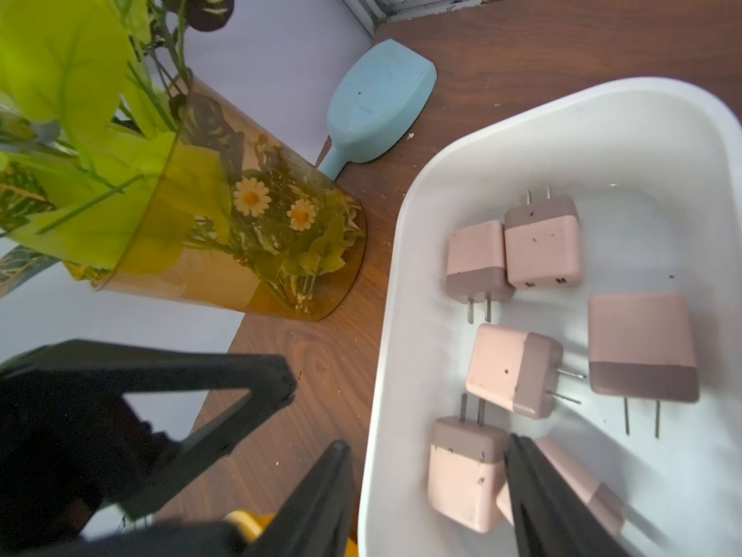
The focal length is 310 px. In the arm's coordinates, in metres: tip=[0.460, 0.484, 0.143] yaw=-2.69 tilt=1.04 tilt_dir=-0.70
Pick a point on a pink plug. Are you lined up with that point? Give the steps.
Pink plug: at (466, 473)
Going straight down, the gripper lands at: (534, 449)
Error right in the image ~ -0.028 m
Error up in the image ~ -0.011 m
Image right, in the arm's axes = (cos(yaw), sin(yaw)) = (cos(-2.69), sin(-2.69)) = (-0.900, -0.436)
Image up, in the arm's axes = (-sin(yaw), cos(yaw)) = (0.436, -0.900)
Move = error right * image right + error up * image up = -0.028 * (-0.900, -0.436) + (-0.011) * (0.436, -0.900) = (0.020, 0.022) m
Goal = tip + move = (0.460, 0.484) + (0.020, 0.022) = (0.480, 0.506) m
Length of the move = sqrt(0.020**2 + 0.022**2) = 0.030 m
Lined up (within 0.02 m)? 0.030 >= 0.02, so no
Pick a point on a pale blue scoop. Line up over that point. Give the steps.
Pale blue scoop: at (378, 100)
Going straight down, the gripper lands at: (534, 449)
Error right in the image ~ -0.108 m
Error up in the image ~ 0.314 m
Image right, in the arm's axes = (cos(yaw), sin(yaw)) = (cos(-2.69), sin(-2.69)) = (-0.900, -0.436)
Image up, in the arm's axes = (-sin(yaw), cos(yaw)) = (0.436, -0.900)
Move = error right * image right + error up * image up = -0.108 * (-0.900, -0.436) + 0.314 * (0.436, -0.900) = (0.234, -0.236) m
Goal = tip + move = (0.460, 0.484) + (0.234, -0.236) = (0.694, 0.248) m
Length of the move = sqrt(0.234**2 + (-0.236)**2) = 0.332 m
Lined up to begin with (within 0.02 m)? 0.332 >= 0.02, so no
